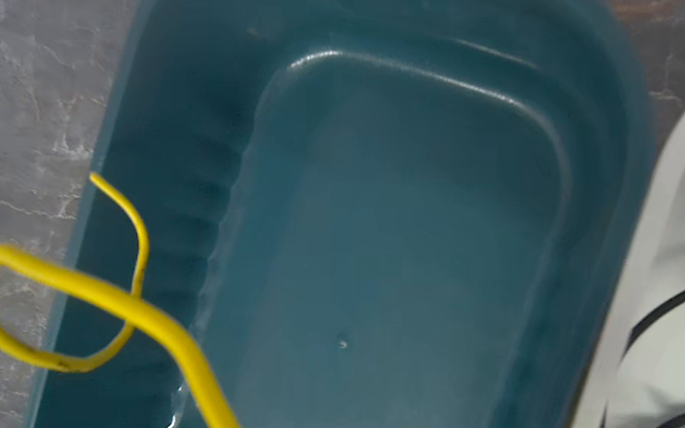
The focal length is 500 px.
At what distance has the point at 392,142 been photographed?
8.17 inches

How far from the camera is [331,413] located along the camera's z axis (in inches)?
8.09

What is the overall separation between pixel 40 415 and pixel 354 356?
4.55 inches

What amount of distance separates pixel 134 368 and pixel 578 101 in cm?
19.4

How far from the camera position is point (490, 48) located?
169mm

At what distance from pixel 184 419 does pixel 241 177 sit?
4.23 inches

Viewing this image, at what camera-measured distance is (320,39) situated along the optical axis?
0.691 feet

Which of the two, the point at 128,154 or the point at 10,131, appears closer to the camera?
the point at 128,154

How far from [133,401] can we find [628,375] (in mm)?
197

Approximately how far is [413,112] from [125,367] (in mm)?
152

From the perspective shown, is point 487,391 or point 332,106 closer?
point 487,391

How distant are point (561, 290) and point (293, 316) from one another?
0.11 meters

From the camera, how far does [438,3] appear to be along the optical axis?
161 millimetres

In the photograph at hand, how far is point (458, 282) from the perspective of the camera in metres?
0.19

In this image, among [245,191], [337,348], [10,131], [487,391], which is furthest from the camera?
[10,131]

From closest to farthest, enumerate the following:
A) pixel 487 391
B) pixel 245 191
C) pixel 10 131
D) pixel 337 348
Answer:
pixel 487 391
pixel 337 348
pixel 245 191
pixel 10 131

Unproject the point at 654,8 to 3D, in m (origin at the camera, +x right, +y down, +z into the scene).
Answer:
(0.111, -0.067, 0.178)

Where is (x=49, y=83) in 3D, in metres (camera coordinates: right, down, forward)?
(-0.153, -0.062, 0.291)

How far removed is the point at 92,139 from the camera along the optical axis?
10.84 inches

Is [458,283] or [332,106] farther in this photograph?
[332,106]

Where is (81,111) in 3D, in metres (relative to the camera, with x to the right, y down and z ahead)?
(-0.132, -0.047, 0.280)

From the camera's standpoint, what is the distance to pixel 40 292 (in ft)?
0.92

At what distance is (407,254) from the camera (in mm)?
200
